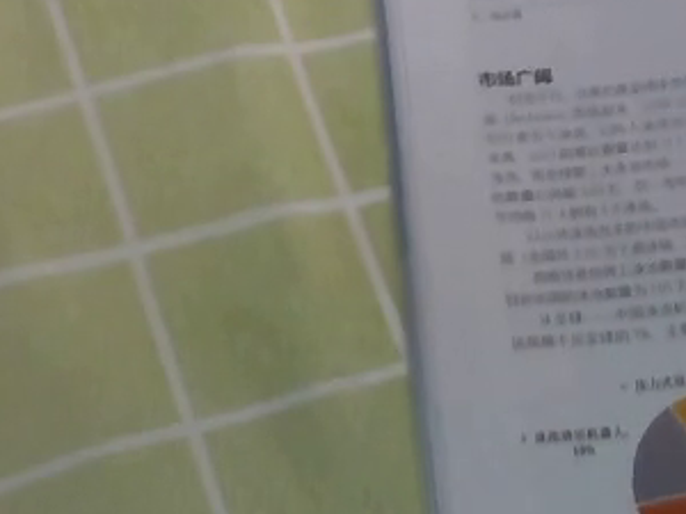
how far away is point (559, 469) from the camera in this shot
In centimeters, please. About 29.7 centimeters.
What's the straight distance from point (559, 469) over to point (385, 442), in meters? About 0.038 meters.
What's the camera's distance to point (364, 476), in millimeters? About 293 millimeters.
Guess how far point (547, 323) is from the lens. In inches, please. About 12.5 inches.
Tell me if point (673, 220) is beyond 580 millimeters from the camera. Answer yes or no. No.
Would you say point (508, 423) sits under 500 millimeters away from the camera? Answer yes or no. Yes.
